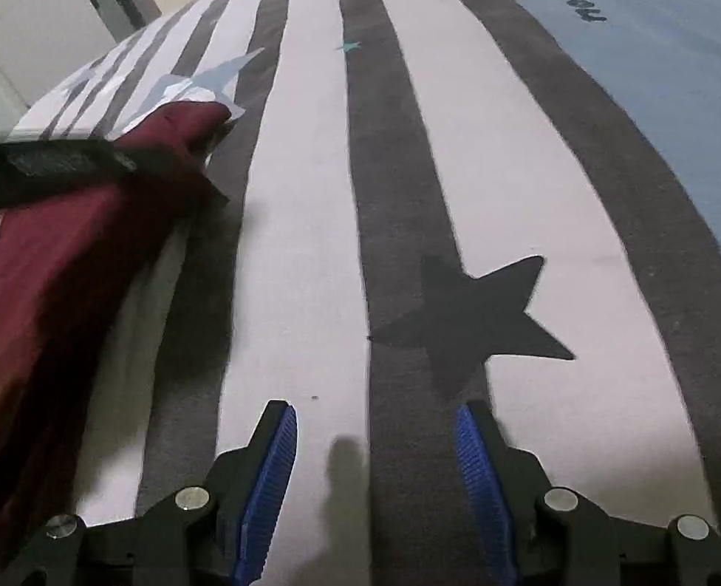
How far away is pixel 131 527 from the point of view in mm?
72

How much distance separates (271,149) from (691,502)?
0.266 metres

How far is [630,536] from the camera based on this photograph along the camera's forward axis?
2.59 inches

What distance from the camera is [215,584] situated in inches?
2.51

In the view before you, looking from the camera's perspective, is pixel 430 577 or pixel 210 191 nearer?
pixel 430 577

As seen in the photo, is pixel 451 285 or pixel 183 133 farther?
pixel 183 133

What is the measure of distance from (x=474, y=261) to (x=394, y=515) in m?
0.097

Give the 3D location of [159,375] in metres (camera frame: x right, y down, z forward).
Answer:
(-0.091, 0.037, 0.192)

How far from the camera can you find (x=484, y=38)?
26.4 cm

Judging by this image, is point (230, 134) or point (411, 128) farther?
point (230, 134)

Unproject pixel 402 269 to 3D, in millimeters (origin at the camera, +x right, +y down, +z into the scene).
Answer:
(16, -9, 180)

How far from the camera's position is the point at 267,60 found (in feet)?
1.156

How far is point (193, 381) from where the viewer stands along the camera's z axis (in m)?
0.184

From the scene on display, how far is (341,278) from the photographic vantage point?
0.618 feet

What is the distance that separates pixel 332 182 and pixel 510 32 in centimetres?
16.8

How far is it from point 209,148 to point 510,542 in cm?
29.5

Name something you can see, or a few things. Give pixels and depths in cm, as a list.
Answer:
- striped bed [448,136]: 21.7 cm

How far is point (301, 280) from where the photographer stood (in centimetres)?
19.5
